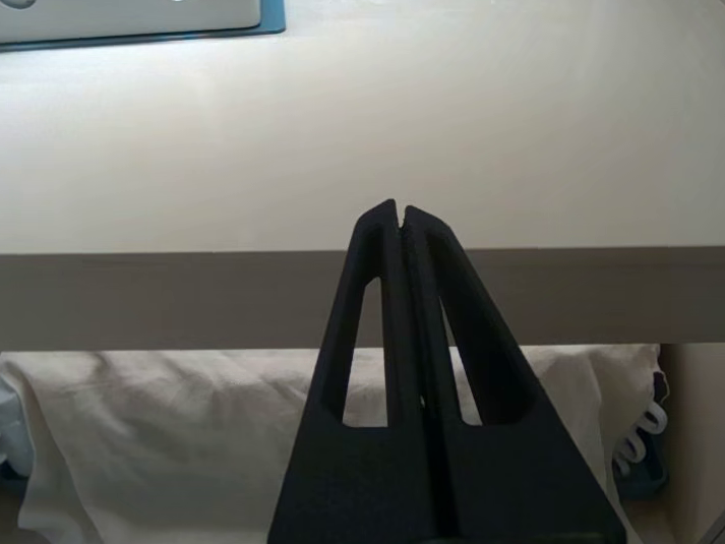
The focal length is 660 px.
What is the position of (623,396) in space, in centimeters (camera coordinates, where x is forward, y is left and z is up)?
(71.4, -27.6, -13.1)

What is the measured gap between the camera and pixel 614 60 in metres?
0.56

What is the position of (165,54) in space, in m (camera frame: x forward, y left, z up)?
(0.574, 0.174, 0.191)

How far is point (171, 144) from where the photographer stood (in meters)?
0.47

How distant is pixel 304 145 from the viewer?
18.50 inches

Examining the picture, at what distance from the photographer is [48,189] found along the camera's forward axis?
43.6 centimetres

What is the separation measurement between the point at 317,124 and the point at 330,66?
0.296ft

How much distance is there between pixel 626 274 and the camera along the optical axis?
0.41 m

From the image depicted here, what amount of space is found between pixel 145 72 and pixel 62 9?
103 mm

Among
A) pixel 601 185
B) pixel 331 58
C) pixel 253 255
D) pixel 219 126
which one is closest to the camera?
pixel 253 255

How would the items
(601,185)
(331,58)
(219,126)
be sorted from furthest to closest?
(331,58) → (219,126) → (601,185)

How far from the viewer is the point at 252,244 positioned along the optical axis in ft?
1.30

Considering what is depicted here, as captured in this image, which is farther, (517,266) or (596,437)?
(596,437)

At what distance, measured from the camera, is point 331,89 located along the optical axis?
52.8cm

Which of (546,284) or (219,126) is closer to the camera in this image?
(546,284)

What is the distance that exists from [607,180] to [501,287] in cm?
10.6

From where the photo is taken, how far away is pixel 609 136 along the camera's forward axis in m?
0.48

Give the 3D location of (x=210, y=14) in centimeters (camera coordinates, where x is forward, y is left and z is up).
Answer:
(58.7, 13.6, 23.1)

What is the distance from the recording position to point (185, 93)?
526 mm

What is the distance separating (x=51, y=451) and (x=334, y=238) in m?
0.52

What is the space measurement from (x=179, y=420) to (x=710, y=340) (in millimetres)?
527

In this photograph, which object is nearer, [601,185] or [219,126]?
[601,185]

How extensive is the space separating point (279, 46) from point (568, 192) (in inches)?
11.75
